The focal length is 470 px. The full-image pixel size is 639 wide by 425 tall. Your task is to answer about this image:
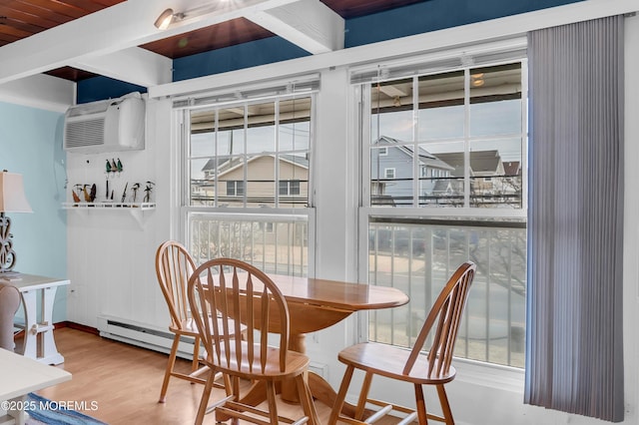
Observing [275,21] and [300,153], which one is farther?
[300,153]

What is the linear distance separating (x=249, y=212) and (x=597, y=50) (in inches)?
87.8

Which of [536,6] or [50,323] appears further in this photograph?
[50,323]

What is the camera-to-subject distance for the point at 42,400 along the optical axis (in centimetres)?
269

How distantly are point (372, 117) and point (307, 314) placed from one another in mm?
1261

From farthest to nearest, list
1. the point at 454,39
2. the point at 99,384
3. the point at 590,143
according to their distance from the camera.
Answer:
the point at 99,384
the point at 454,39
the point at 590,143

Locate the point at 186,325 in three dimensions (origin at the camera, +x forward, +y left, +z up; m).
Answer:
(2.68, 0.77, -0.65)

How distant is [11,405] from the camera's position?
1457 millimetres

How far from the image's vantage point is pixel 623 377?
6.65 feet

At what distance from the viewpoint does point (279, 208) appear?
10.4ft

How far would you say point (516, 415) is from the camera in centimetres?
230

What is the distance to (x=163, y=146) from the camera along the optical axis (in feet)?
11.9

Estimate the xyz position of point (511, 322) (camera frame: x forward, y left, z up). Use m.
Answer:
(2.45, -1.01, -0.58)

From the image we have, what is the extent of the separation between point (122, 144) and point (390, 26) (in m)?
2.27

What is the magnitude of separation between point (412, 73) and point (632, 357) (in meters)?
1.72

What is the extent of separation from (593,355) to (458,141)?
1205 mm

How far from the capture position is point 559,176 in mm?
2088

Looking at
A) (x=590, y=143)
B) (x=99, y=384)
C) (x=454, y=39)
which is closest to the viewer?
(x=590, y=143)

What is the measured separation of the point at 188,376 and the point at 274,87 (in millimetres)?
1854

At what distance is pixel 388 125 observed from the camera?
2748mm

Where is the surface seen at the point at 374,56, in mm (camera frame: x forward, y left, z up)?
(2629, -313, 882)

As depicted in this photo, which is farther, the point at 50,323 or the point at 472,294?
the point at 50,323

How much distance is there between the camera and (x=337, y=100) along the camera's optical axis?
2803mm
